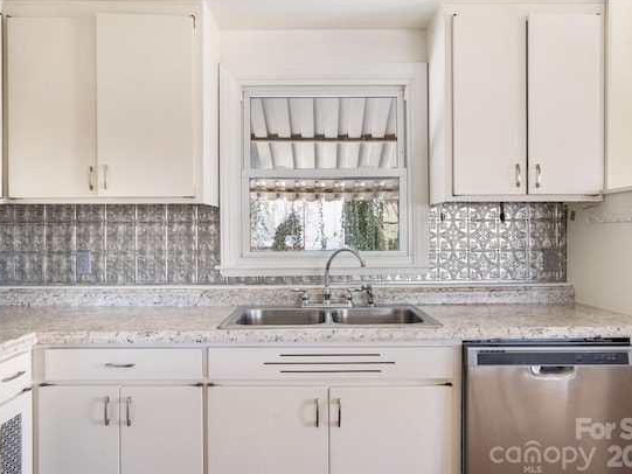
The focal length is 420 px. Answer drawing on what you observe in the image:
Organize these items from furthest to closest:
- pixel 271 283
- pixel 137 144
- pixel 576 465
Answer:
pixel 271 283
pixel 137 144
pixel 576 465

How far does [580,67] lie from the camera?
198 cm

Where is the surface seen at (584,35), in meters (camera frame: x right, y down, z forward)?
(1.27, -0.95, 1.98)

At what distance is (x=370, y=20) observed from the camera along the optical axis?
221cm

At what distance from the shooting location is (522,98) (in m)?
1.98

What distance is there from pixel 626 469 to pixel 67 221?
286 cm

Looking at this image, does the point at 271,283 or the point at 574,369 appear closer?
the point at 574,369

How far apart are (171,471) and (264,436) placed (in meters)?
0.40

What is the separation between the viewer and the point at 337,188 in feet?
7.80

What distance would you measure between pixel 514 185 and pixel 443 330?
811mm

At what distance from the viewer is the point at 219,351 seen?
171 cm

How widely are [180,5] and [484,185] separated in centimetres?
165

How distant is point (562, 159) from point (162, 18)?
1.98 m

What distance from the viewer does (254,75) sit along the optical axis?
2.31 metres

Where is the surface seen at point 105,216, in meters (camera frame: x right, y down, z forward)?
(-1.15, -0.11, 2.33)

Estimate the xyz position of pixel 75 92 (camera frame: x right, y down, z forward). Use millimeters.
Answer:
(-1122, -673, 1998)

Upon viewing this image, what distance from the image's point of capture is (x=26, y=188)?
2012 mm

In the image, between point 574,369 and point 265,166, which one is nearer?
point 574,369

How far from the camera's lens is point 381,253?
2344mm

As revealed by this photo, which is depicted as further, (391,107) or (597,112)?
(391,107)

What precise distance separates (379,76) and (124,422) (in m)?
2.05

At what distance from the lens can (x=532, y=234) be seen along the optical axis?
2.34 metres

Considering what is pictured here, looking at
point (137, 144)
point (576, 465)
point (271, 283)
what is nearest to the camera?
point (576, 465)
